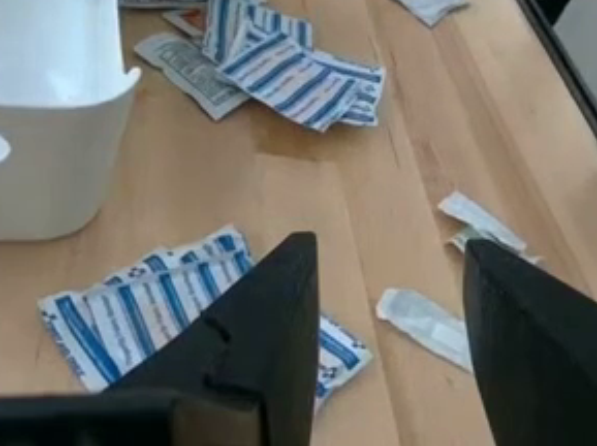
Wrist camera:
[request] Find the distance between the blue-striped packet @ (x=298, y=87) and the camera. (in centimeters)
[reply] 35
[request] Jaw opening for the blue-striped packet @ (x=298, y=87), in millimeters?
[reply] 62
